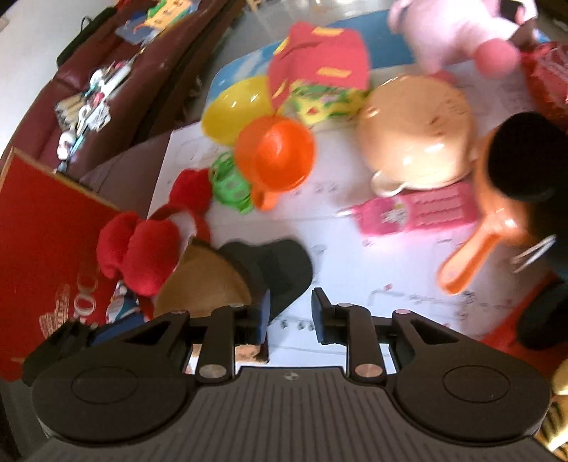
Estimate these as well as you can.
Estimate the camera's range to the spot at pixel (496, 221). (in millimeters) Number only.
128
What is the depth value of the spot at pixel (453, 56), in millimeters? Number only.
158
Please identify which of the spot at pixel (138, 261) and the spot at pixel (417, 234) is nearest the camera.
spot at pixel (417, 234)
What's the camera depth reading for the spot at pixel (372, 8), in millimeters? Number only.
1197
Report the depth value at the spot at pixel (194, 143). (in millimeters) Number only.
346
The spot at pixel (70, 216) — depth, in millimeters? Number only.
266
